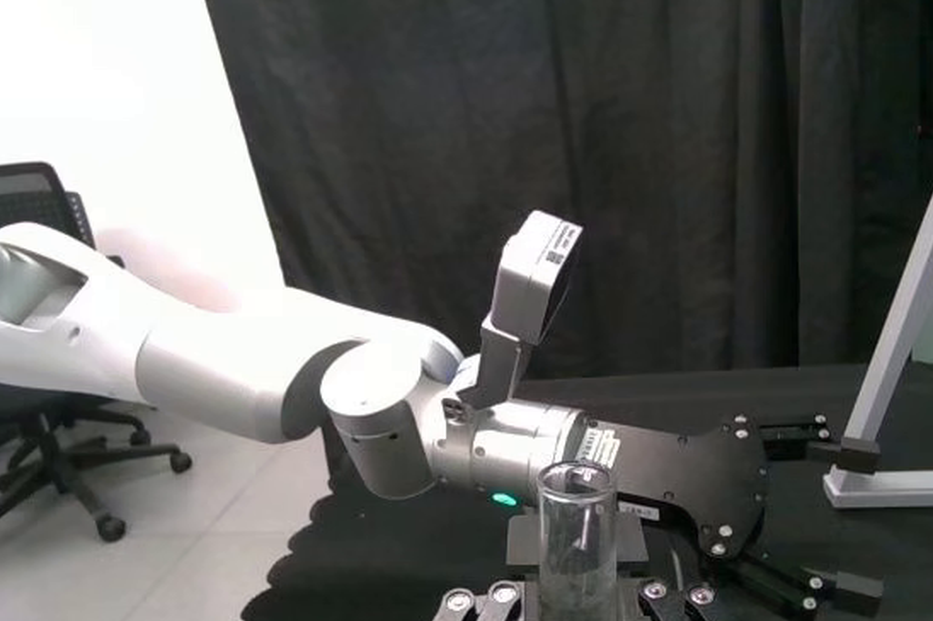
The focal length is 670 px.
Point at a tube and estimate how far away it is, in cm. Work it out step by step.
Position in the image: (579, 574)
Edges: (541, 566), (616, 566)
Apparent size = 616 - 541 = 75 px
True size ≈ 1.6 cm
Distance from the camera = focal length × true size / apparent size = 670 × 1.6 / 75 = 14.3 cm
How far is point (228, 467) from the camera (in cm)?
201.3
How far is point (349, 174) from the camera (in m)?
1.300
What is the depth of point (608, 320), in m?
1.242
